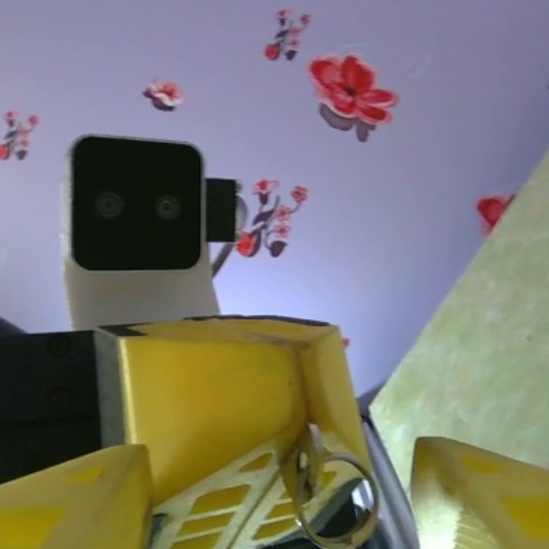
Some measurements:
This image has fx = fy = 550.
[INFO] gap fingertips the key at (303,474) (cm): 0.4
